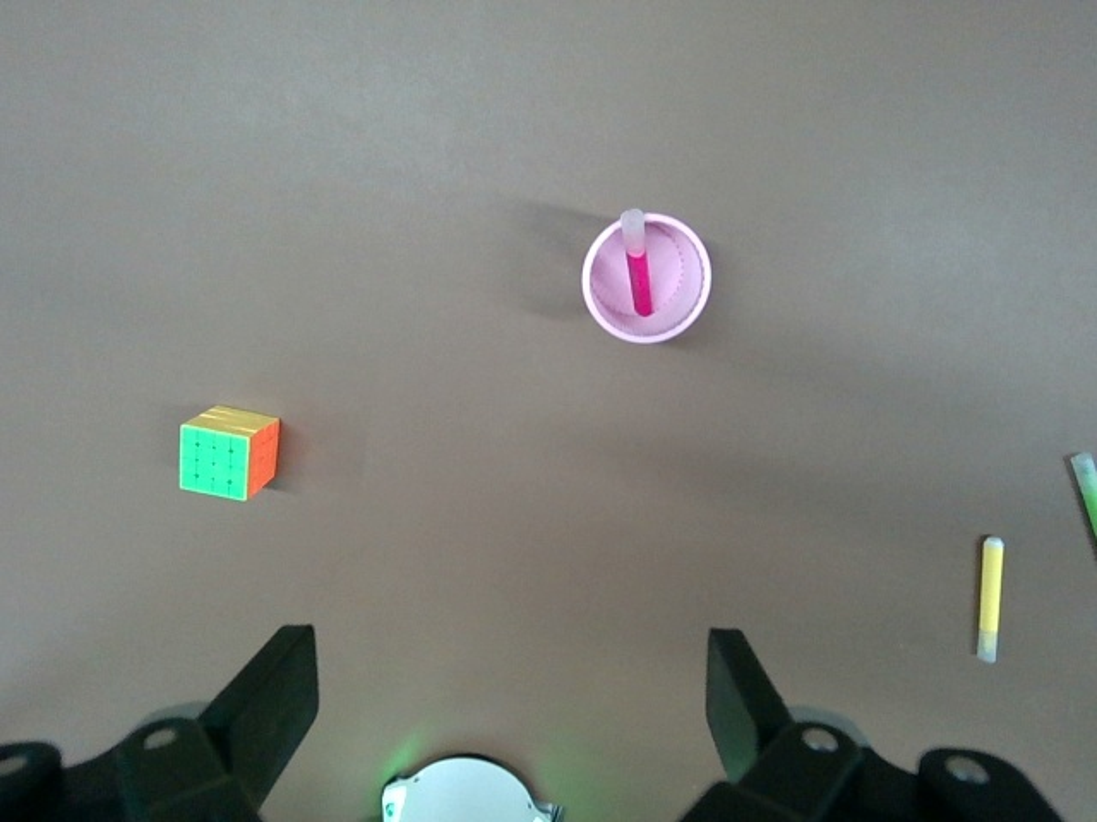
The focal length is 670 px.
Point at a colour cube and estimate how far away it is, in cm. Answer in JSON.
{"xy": [230, 444], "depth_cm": 55.4}
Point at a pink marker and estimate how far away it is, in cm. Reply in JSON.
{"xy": [635, 218], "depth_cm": 44.2}
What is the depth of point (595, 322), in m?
0.567
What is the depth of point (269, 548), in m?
0.643
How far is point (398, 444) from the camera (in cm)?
60.6
